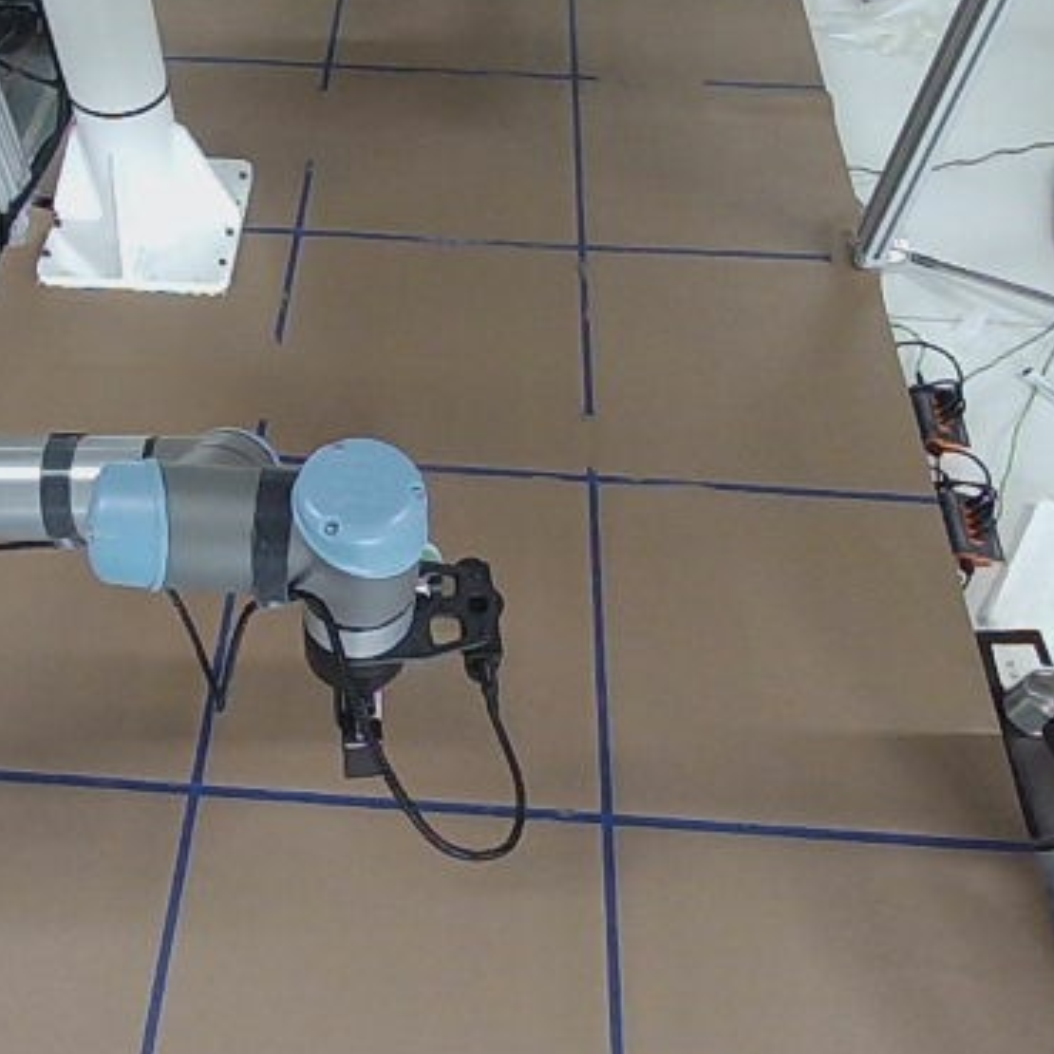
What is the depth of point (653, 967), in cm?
93.4
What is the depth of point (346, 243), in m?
1.472
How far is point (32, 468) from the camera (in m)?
0.718
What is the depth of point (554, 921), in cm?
95.6
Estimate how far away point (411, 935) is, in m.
0.949
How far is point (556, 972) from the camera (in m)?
0.932
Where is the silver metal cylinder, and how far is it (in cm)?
(1029, 705), 108.2 cm
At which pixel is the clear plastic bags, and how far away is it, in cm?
(870, 9), 195.4 cm
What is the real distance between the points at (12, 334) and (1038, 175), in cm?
162.4
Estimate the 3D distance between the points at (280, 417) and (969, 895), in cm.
87.7
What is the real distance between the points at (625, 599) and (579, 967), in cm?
38.4
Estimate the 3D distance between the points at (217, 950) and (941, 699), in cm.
76.0
